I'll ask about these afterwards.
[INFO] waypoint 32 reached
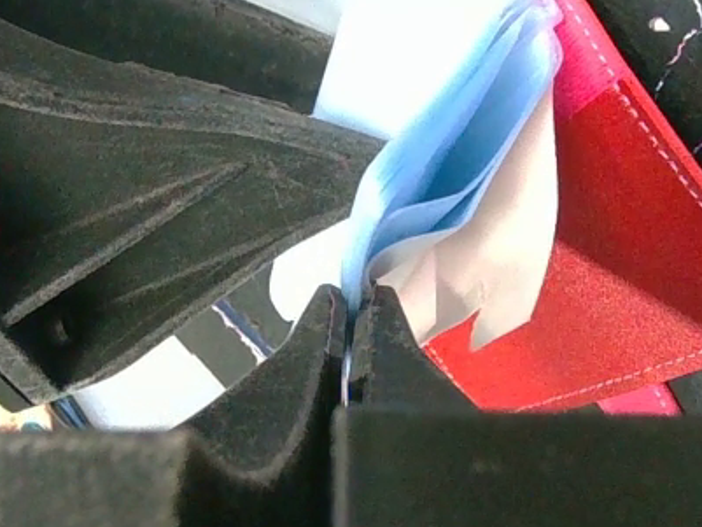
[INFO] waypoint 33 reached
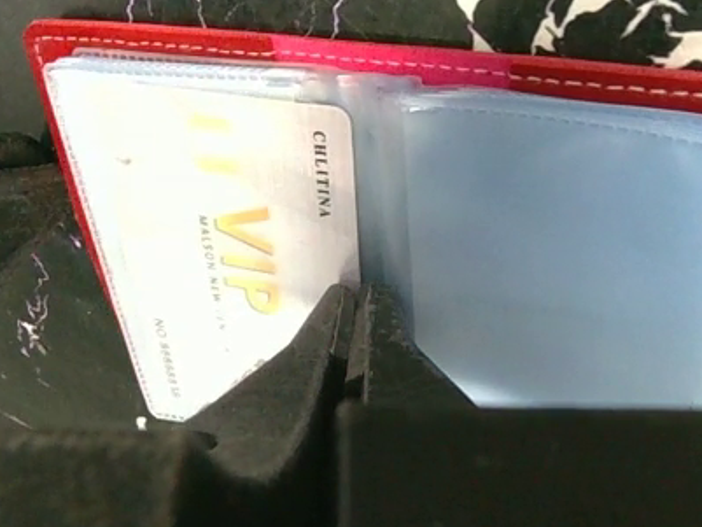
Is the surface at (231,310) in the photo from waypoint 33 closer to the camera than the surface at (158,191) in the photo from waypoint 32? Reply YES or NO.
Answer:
NO.
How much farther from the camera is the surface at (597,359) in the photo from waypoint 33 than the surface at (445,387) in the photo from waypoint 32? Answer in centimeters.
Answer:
3.7 centimetres.
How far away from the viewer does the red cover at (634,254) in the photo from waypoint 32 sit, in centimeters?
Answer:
About 15.6 centimetres.
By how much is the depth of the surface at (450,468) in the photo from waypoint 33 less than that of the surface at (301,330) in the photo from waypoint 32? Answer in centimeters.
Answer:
8.4 centimetres.
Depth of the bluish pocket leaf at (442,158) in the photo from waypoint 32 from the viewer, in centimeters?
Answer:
About 13.7 centimetres.
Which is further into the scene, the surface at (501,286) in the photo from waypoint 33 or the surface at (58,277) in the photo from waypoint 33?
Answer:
The surface at (58,277) in the photo from waypoint 33.
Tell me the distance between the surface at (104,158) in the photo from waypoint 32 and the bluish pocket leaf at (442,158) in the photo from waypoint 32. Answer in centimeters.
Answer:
About 5.9 centimetres.
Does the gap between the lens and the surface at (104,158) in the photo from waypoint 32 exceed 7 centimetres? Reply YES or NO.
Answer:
YES.
